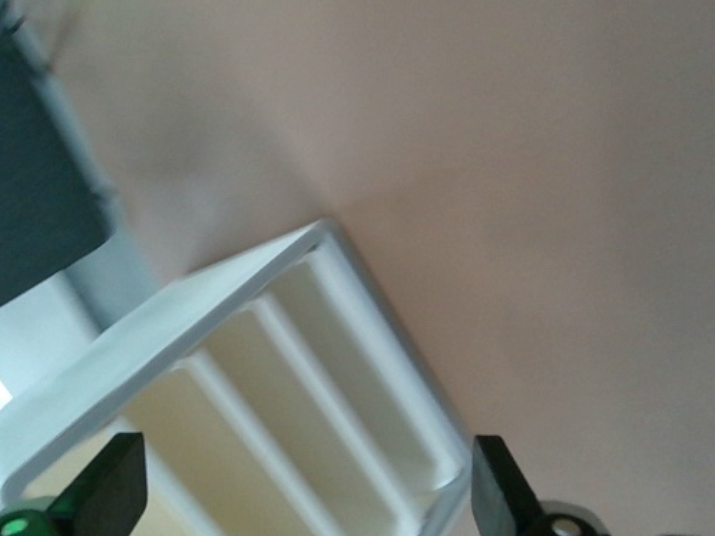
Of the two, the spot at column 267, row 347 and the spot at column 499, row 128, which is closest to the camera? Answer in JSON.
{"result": "spot at column 499, row 128"}

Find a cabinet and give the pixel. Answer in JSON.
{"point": [238, 293]}

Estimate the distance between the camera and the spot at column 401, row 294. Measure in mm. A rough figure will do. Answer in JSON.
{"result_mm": 459}

